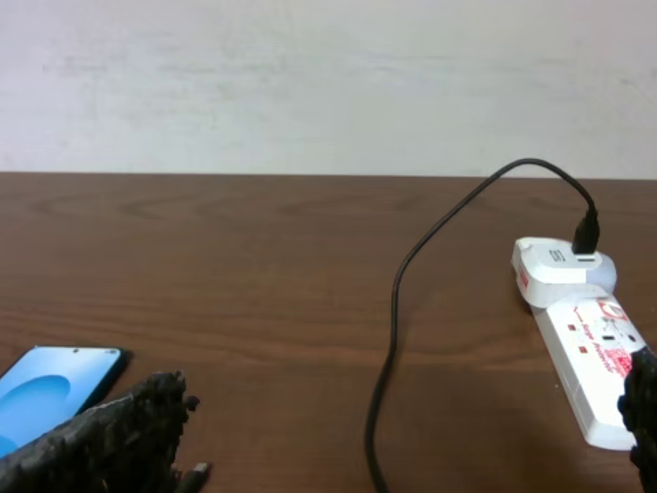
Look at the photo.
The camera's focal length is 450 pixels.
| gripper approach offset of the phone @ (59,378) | 15.7 cm |
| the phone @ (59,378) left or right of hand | Left |
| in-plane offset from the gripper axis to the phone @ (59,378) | 22.2 cm to the left and 13.3 cm down |
